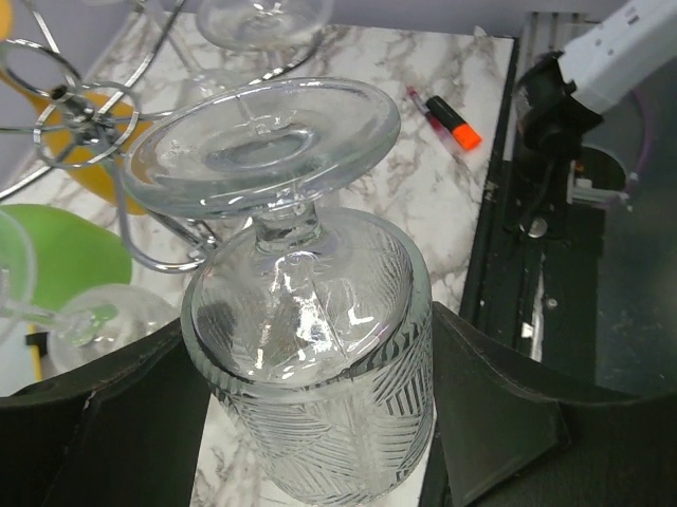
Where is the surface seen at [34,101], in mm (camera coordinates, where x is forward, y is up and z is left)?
(278, 107, 209)

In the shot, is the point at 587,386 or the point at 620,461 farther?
the point at 587,386

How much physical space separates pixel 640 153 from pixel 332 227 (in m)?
0.588

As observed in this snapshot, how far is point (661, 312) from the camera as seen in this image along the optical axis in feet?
1.445

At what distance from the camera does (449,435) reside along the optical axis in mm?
116

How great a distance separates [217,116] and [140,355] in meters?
0.058

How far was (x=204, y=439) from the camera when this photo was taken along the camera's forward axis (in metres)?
0.444

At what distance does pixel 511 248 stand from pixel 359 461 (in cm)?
43.5

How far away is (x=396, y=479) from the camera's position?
133 millimetres

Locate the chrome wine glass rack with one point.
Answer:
[74, 111]

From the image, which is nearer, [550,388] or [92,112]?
[550,388]

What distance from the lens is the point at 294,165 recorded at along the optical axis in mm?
74

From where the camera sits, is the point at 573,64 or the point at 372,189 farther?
the point at 372,189

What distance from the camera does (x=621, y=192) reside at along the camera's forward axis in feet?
1.655

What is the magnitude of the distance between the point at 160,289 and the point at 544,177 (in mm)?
502

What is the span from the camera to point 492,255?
1.624 feet

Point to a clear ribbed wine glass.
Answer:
[307, 349]

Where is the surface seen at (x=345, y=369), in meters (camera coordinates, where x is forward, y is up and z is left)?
(0.091, -0.024, -0.001)

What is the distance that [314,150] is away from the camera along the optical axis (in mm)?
77
